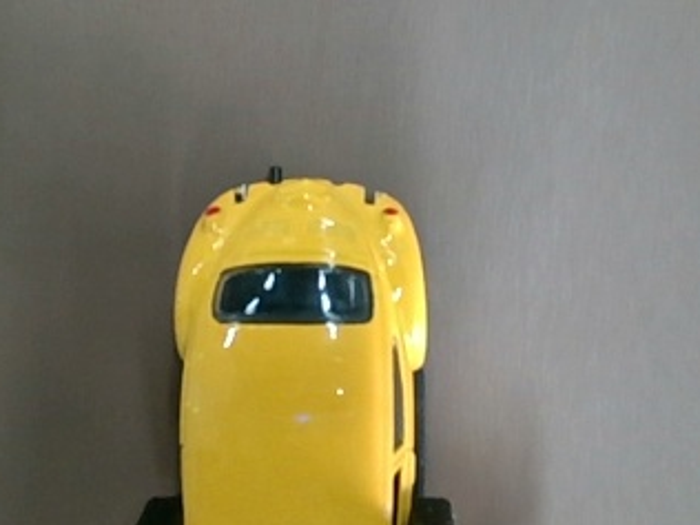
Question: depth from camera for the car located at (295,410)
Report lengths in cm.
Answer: The car located at (295,410) appears at a camera distance of 13.9 cm.

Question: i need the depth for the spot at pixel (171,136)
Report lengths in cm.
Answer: From the lens, the spot at pixel (171,136) is about 16.7 cm away.

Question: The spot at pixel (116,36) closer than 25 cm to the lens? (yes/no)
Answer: Yes.

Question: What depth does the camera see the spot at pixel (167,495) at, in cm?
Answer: From where the picture was taken, the spot at pixel (167,495) is about 17.0 cm away.

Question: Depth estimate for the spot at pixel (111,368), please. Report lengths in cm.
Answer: The image puts the spot at pixel (111,368) at a depth of 16.9 cm.

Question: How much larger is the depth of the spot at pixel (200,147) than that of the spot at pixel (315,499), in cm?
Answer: With the spot at pixel (315,499) set to zero depth, the spot at pixel (200,147) sits at 2.8 cm.

